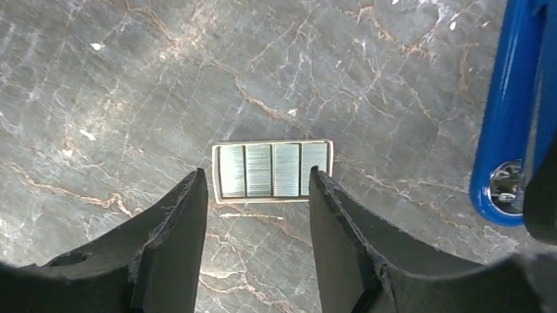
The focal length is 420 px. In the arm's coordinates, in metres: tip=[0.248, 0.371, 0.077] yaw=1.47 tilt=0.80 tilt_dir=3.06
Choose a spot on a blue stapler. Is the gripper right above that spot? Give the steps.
Blue stapler: pixel (551, 179)
Spot straight below the gripper: (261, 153)
Offset right in the picture: about 0.114 m
Offset up in the picture: about -0.004 m
Picture right, in the arm's axes = (cos(yaw), sin(yaw)) = (cos(1.47), sin(1.47)) = (0.101, 0.995)
Picture up, in the arm's axes = (-sin(yaw), cos(yaw)) = (-0.995, 0.101)
Move = offset right * picture right + offset up * picture up = 0.114 * (0.101, 0.995) + (-0.004) * (-0.995, 0.101) = (0.015, 0.113) m
Target = tip + move = (0.248, 0.371) + (0.015, 0.113) = (0.263, 0.484) m
Length of the move = sqrt(0.015^2 + 0.113^2) = 0.114 m
Lined up (within 0.02 m)? 0.114 >= 0.02, so no
